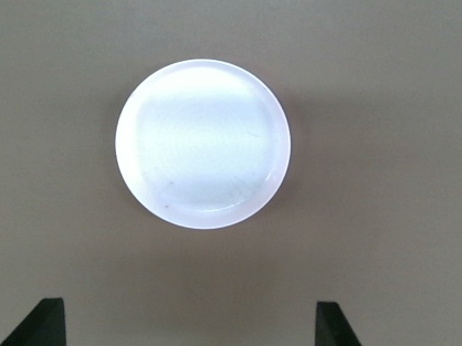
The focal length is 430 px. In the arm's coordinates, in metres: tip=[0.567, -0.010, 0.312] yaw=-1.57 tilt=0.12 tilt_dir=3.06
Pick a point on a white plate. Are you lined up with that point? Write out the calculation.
White plate: pixel (203, 140)
Spot straight below the gripper: (212, 144)
Gap right in the image ≈ -0.010 m
Gap up in the image ≈ 0.003 m
Image right, in the arm's axes = (cos(yaw), sin(yaw)) = (cos(-1.57), sin(-1.57)) = (0.001, -1.000)
Image up, in the arm's axes = (-sin(yaw), cos(yaw)) = (1.000, 0.001)
Move = gap right * image right + gap up * image up = -0.010 * (0.001, -1.000) + 0.003 * (1.000, 0.001) = (0.003, 0.010) m
Target = tip + move = (0.567, -0.010) + (0.003, 0.010) = (0.570, 0.000) m
Distance to move = sqrt(0.003^2 + 0.010^2) = 0.010 m
Lined up (within 0.02 m)? 0.010 < 0.02, so yes
